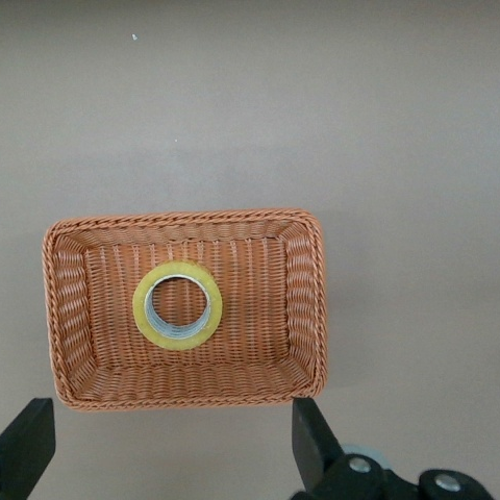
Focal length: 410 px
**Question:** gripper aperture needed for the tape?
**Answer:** 11.6 centimetres

